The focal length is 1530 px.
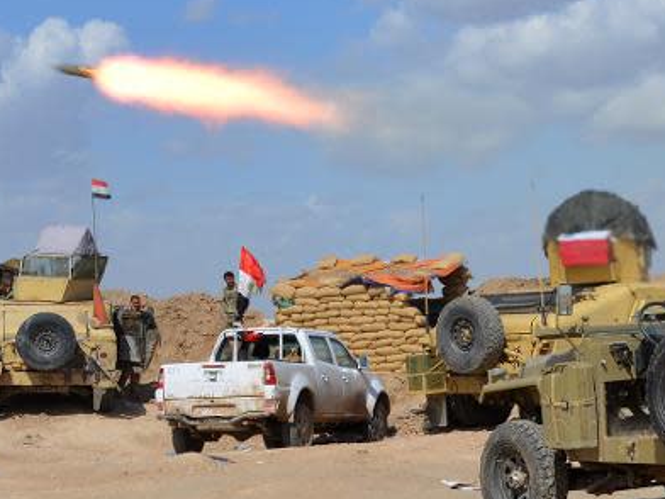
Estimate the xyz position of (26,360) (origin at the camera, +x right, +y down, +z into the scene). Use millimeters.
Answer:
(-4716, 1712, 24080)

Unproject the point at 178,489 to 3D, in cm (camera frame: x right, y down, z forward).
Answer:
(-148, 233, 1505)

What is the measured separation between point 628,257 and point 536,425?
889cm

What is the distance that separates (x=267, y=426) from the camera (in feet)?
62.4

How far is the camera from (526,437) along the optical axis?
37.4 ft

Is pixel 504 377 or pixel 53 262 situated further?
pixel 53 262

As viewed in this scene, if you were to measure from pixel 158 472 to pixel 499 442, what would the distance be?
5.61m

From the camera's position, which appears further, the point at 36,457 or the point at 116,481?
the point at 36,457

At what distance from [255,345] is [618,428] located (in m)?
9.68

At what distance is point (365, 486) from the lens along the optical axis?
15.0 m

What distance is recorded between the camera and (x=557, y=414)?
36.6ft

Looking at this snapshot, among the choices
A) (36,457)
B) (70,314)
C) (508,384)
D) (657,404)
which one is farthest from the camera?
(70,314)

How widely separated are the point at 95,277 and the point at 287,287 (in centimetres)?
333

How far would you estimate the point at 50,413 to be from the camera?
82.3ft

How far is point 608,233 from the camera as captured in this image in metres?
20.0

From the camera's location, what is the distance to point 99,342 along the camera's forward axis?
2481 centimetres

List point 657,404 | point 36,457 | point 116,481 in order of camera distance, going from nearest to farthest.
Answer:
point 657,404, point 116,481, point 36,457

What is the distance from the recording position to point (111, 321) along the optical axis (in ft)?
83.3

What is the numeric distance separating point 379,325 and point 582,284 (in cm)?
627

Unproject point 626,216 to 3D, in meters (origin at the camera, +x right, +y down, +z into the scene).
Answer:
(3.98, -0.44, 20.45)

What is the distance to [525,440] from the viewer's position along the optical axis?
11386 mm

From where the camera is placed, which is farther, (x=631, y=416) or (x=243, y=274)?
(x=243, y=274)

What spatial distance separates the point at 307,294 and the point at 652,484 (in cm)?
1548
